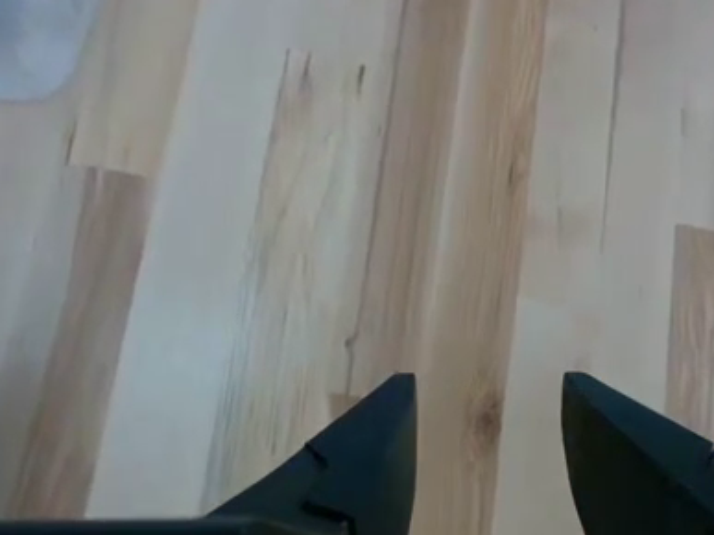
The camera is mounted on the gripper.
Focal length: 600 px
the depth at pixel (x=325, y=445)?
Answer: 3.0 in
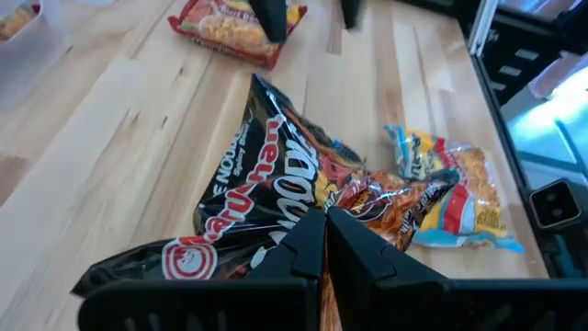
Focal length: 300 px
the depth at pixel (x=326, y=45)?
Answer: 17.2 in
